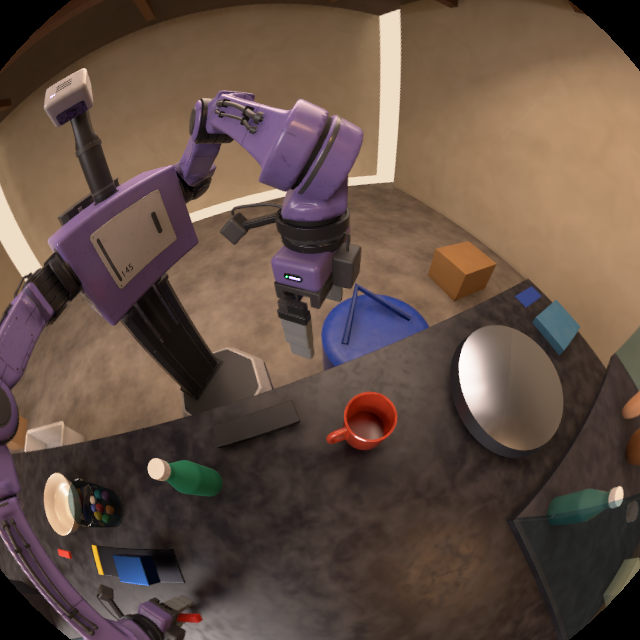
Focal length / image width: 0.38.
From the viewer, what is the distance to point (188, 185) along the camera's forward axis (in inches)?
20.40

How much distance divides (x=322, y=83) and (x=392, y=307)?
3.68 metres

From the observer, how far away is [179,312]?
2.728ft

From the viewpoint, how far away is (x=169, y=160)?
2476 millimetres

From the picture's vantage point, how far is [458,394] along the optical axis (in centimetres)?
44.4

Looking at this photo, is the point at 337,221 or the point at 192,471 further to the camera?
the point at 192,471

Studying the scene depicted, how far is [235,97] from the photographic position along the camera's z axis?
0.702ft

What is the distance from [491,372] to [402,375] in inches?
8.28

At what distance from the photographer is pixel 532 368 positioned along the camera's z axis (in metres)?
0.43

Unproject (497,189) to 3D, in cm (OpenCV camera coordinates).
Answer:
(188.6, -138.7, 185.2)

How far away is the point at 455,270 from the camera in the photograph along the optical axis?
1.61 m

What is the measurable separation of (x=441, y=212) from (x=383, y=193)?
0.94 m

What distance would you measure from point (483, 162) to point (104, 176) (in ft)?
10.03

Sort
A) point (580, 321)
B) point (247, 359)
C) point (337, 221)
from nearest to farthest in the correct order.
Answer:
point (337, 221) < point (247, 359) < point (580, 321)

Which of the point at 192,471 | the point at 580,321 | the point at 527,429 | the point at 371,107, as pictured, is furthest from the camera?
the point at 371,107

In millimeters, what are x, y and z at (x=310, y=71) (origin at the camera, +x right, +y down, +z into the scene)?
(-137, -3579, 2212)

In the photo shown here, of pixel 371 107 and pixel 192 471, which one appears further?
pixel 371 107

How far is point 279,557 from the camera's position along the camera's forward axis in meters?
0.28

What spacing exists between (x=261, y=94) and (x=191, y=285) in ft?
9.38

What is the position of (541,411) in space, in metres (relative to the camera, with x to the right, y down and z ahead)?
(0.497, 0.205, 0.360)

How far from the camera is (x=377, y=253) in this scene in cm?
216.9

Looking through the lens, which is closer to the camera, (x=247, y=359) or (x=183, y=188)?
(x=183, y=188)

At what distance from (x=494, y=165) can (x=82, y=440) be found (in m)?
4.37
